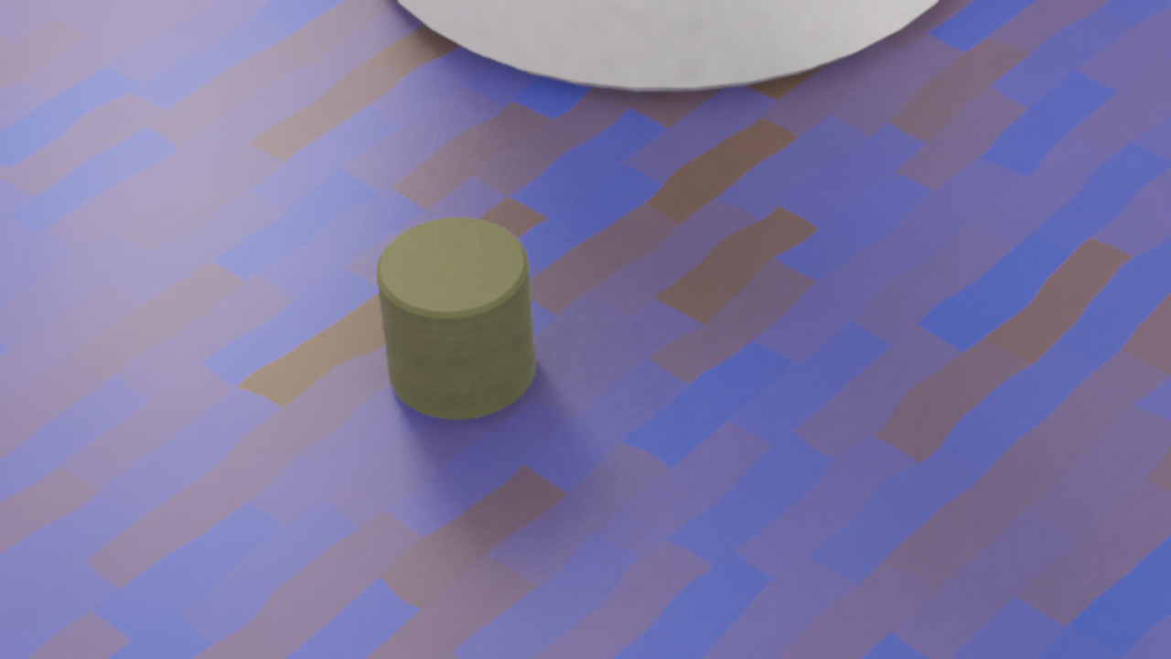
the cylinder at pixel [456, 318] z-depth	49 centimeters
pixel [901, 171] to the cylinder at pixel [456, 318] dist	11 centimeters
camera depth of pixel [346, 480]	50 centimeters
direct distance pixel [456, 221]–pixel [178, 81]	11 centimeters
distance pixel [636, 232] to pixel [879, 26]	8 centimeters
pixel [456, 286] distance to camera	49 centimeters
